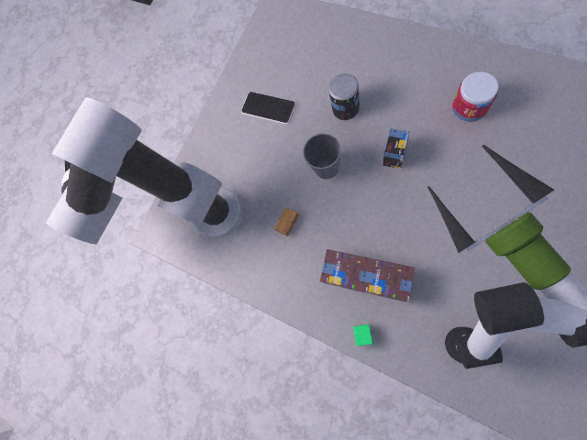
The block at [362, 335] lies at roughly 33.0 inches from the camera.
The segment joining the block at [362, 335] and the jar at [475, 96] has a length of 23.9 inches.
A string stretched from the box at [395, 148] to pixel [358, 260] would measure 11.0 inches.
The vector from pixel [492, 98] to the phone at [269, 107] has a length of 22.4 inches.
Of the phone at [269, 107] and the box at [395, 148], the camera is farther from the phone.
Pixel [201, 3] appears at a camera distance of 82.7 inches.
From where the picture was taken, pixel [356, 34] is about 42.1 inches away.
